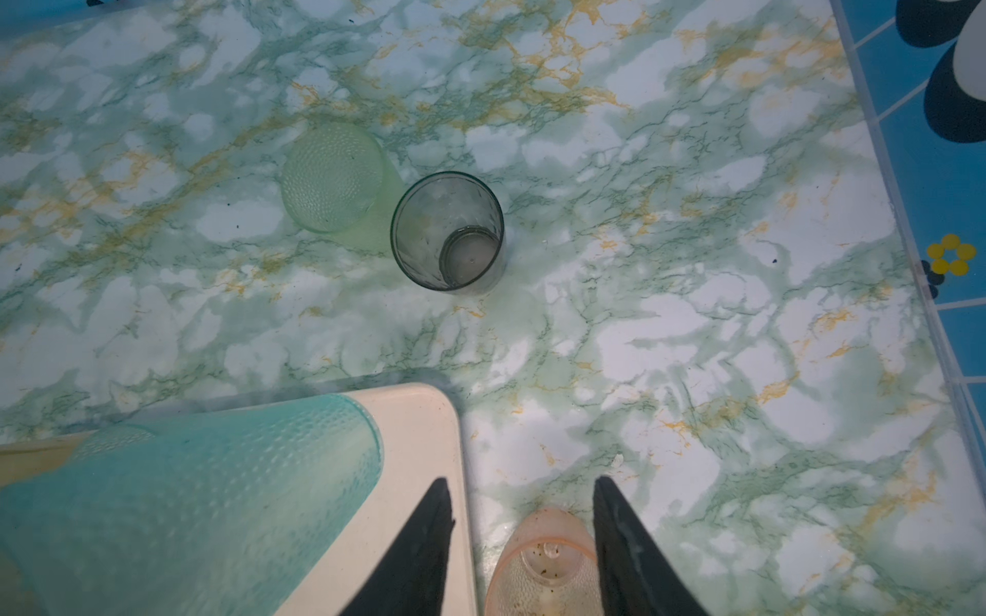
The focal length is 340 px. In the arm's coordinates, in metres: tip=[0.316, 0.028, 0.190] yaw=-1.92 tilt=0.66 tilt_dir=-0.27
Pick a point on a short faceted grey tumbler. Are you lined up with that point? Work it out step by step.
Short faceted grey tumbler: pixel (460, 257)
Where the gripper would land, going straight down: (526, 417)
Error right in the image ≈ -0.057 m
Error up in the image ≈ 0.121 m
Image right, in the arm's axes = (cos(yaw), sin(yaw)) = (cos(-1.92), sin(-1.92)) = (-0.342, -0.940)
Image up, in the arm's axes = (-sin(yaw), cos(yaw)) = (0.940, -0.342)
Move = error right × image right + error up × image up = -0.057 × (-0.342, -0.940) + 0.121 × (0.940, -0.342) = (0.133, 0.012) m
Goal = tip + move = (0.316, 0.028) + (0.133, 0.012) = (0.449, 0.040) m
Distance to move = √(0.133² + 0.012²) = 0.134 m
Lined up (within 0.02 m)? 0.134 ≥ 0.02, so no
